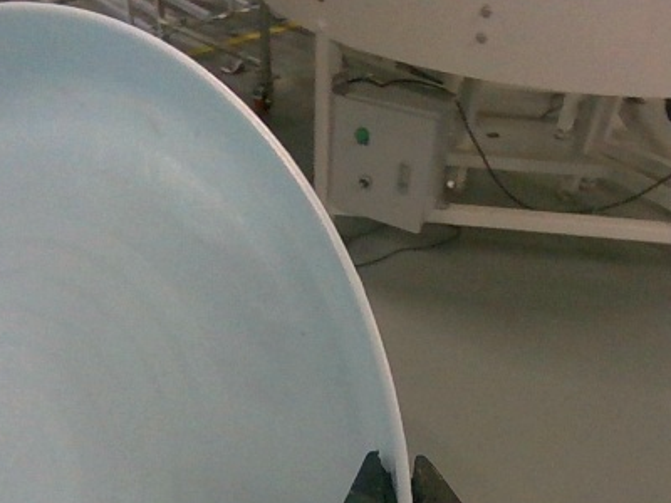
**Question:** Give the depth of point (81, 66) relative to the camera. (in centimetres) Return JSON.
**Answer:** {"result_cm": 13.0}

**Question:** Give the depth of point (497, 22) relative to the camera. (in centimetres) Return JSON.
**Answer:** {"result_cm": 129.0}

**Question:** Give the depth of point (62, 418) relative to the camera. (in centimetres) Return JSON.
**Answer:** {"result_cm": 12.9}

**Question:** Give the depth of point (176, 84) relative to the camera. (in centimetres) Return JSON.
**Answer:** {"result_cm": 11.2}

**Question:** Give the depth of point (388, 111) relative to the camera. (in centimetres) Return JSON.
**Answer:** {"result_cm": 155.3}

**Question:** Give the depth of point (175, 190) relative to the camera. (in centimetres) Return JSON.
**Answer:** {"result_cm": 12.5}

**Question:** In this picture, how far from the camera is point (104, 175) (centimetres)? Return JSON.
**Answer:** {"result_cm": 13.2}

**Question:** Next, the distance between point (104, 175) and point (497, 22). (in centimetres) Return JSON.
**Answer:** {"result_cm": 127.3}

